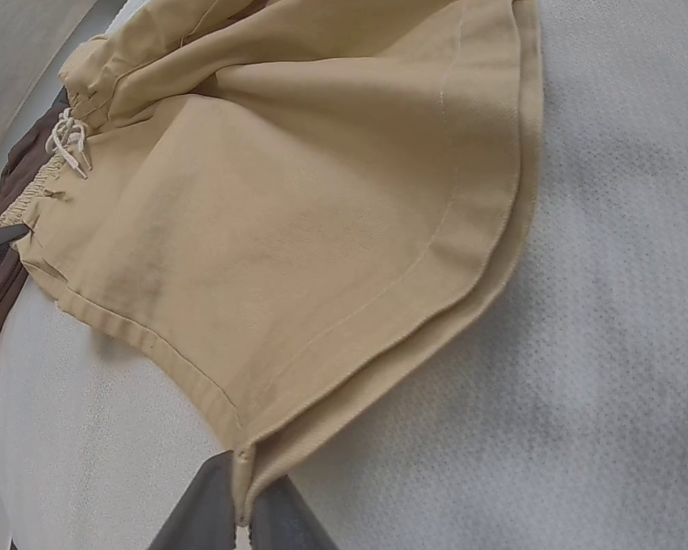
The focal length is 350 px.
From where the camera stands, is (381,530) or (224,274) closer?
(381,530)

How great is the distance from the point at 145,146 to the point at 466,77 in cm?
21.5

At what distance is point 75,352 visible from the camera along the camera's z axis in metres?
0.187

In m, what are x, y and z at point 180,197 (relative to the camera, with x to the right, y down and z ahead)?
(-0.078, -0.038, 0.158)

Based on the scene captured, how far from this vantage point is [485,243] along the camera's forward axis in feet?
0.303

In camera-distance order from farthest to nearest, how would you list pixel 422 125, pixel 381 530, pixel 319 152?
pixel 319 152, pixel 422 125, pixel 381 530

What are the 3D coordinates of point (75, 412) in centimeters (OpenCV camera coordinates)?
(-15.4, 8.5, 16.2)

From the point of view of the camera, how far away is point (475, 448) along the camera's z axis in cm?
8.1

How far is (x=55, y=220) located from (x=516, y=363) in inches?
14.06

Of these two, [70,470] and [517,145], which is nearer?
[517,145]

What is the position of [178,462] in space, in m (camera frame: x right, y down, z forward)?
(-0.061, 0.074, 0.118)

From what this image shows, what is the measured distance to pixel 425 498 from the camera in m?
0.081

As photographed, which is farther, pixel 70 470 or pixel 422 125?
pixel 70 470

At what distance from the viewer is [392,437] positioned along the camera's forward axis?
9.2cm

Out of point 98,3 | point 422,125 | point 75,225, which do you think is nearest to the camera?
point 422,125

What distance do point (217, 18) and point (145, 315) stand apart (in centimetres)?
16.9

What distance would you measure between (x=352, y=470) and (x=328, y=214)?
8.1 cm

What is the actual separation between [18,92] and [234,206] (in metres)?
1.032

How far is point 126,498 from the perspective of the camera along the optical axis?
0.121m

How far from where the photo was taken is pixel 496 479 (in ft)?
0.251

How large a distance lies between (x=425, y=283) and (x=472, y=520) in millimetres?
60

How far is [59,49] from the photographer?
27.12 inches

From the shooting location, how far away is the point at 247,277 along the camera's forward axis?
132mm
